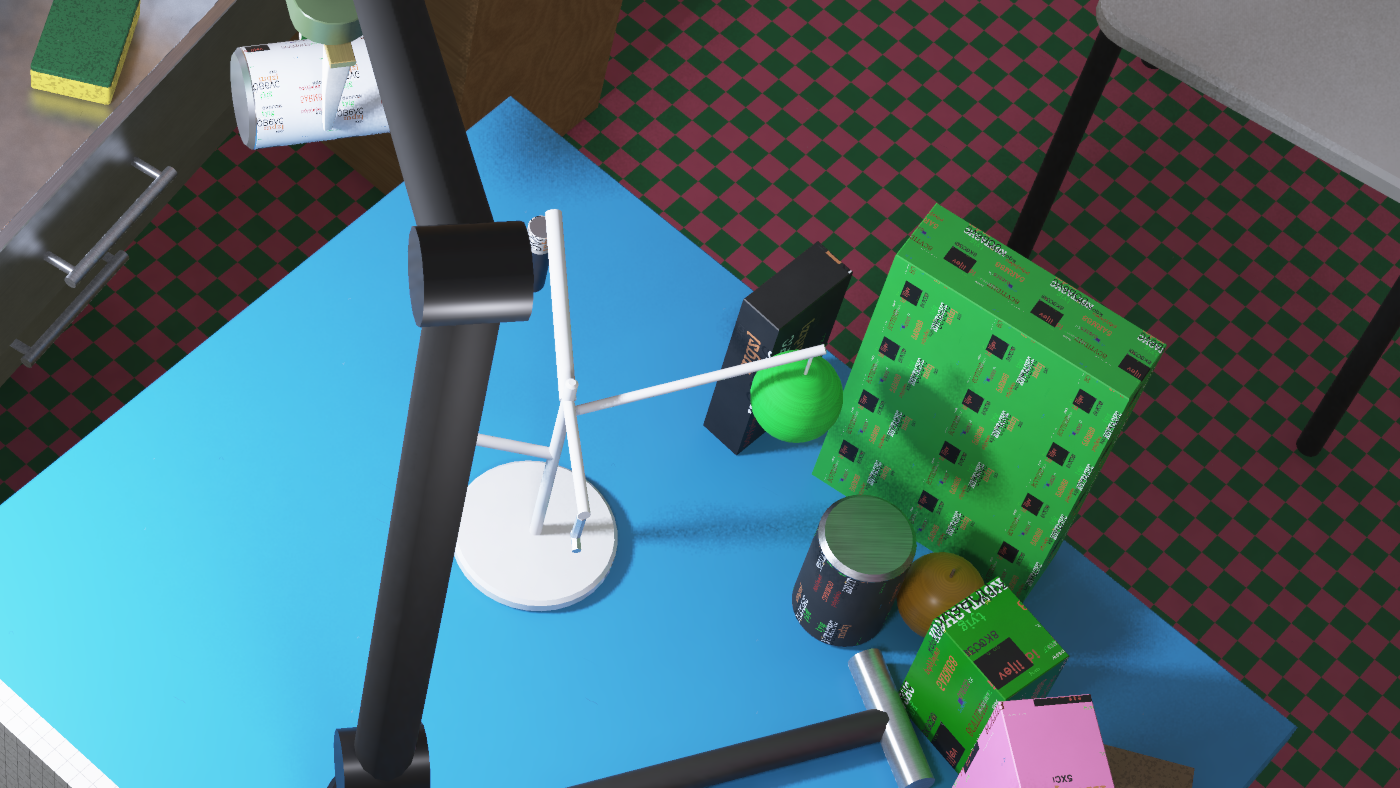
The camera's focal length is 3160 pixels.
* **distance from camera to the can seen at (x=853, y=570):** 230 cm
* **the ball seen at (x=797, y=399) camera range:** 223 cm
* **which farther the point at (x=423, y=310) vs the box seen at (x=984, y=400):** the box seen at (x=984, y=400)
